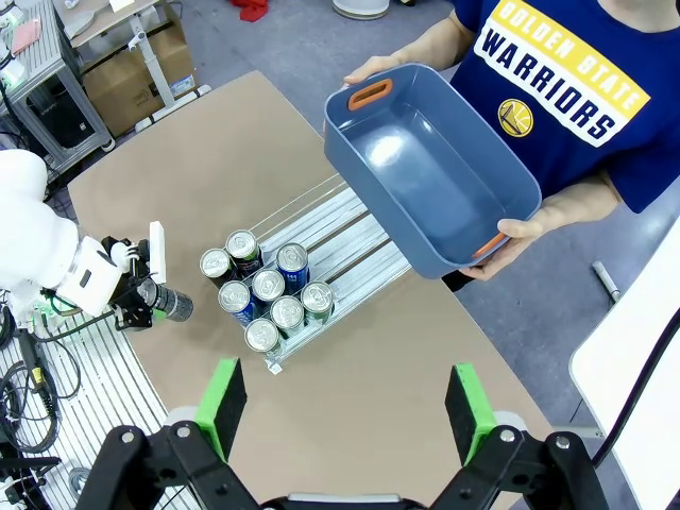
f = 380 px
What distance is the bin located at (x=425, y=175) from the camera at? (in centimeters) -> about 56.6 centimeters
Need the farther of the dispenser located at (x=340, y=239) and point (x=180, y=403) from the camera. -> the dispenser located at (x=340, y=239)
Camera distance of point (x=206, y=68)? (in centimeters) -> about 201.7 centimeters
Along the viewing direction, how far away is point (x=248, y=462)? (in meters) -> about 0.629 meters
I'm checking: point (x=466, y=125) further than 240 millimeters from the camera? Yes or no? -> yes
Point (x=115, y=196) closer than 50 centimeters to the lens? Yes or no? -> no
